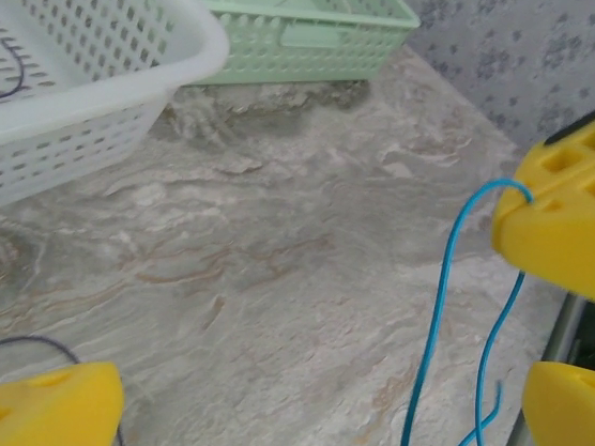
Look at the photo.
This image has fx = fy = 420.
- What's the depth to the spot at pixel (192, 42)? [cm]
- Approximately 23.6cm.
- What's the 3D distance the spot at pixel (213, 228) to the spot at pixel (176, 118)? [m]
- Approximately 0.103m.
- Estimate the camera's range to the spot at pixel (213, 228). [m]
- Approximately 0.288m.
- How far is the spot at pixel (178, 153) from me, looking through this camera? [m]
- Approximately 0.313m.
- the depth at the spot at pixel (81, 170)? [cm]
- Approximately 25.4cm.
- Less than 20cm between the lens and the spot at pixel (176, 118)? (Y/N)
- N.
